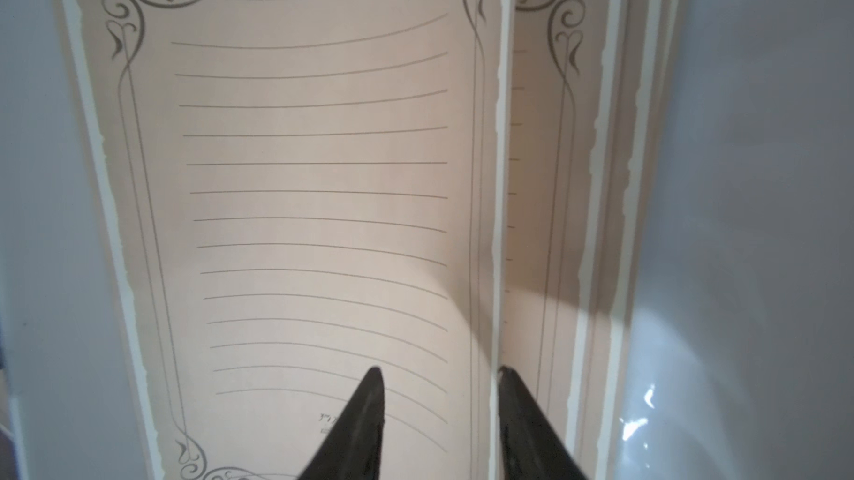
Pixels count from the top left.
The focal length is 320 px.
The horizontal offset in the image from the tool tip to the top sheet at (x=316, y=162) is five centimetres left.
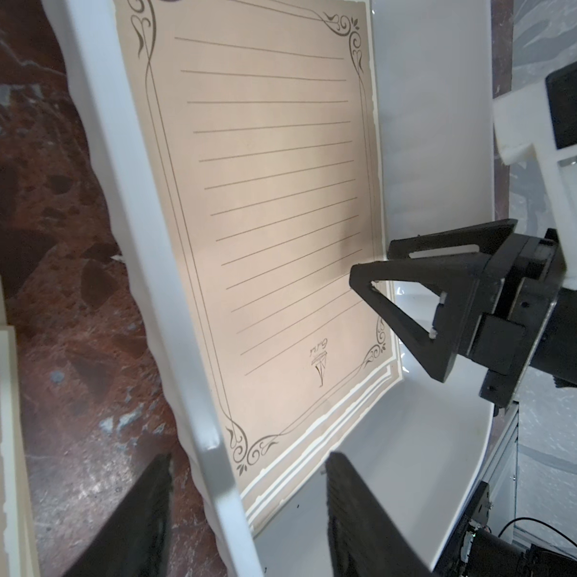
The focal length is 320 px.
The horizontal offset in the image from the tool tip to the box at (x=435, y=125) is thirteen centimetres right.
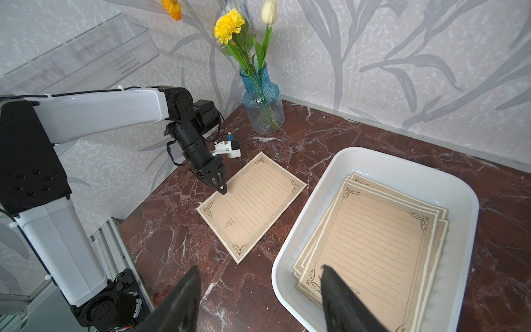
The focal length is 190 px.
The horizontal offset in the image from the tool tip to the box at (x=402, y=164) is thirty centimetres right.
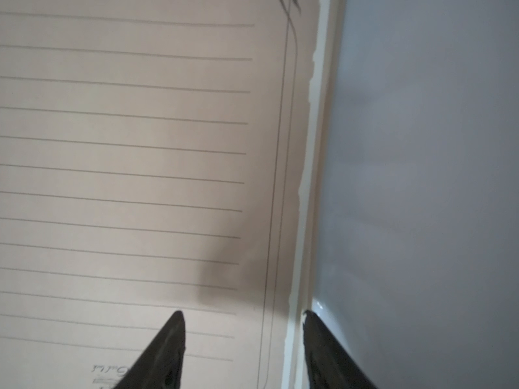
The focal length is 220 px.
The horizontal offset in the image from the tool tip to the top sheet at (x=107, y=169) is six centimetres left.
